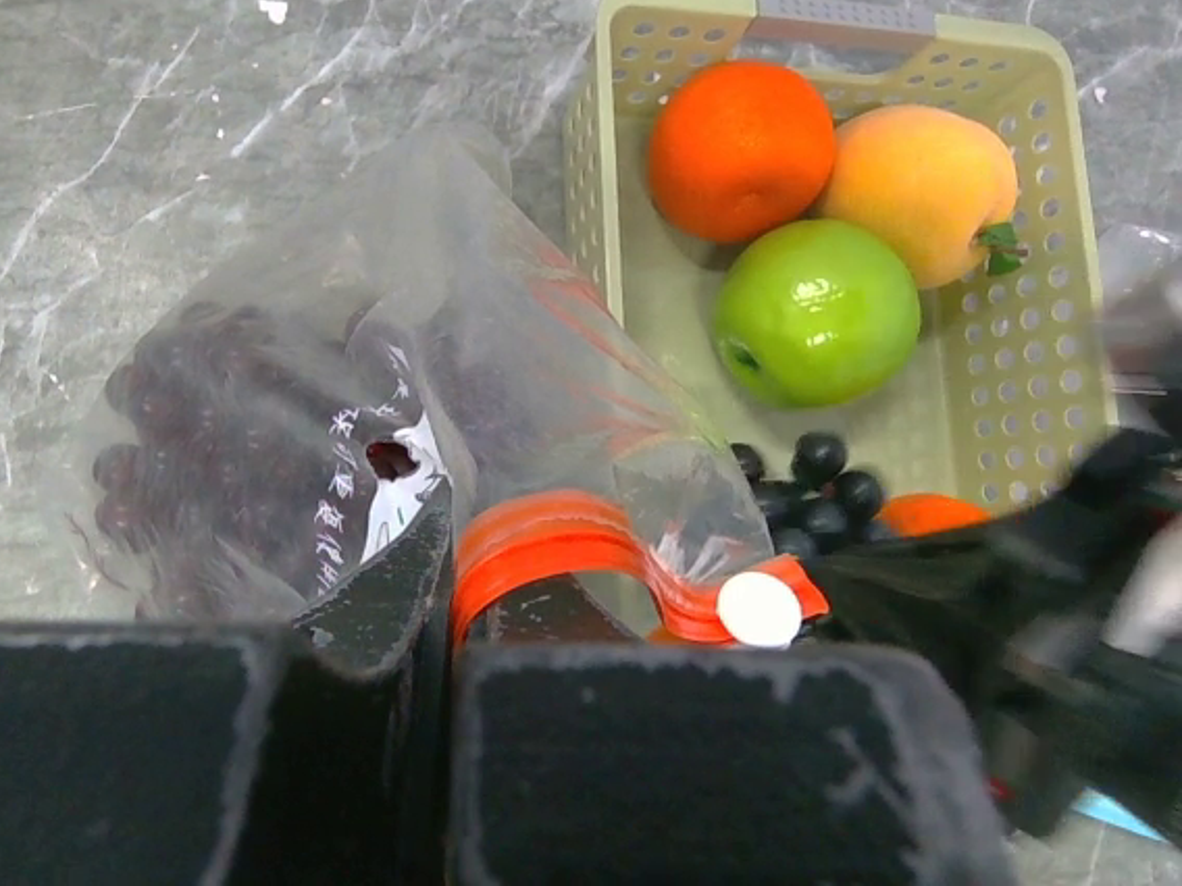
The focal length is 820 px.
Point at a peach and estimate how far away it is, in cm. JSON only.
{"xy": [924, 177], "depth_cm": 32.5}
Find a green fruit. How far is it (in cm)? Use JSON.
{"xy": [818, 319], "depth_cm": 31.0}
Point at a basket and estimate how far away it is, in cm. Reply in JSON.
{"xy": [999, 398], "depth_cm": 36.2}
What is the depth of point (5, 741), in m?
0.033
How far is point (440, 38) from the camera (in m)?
0.367
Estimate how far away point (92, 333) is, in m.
0.320
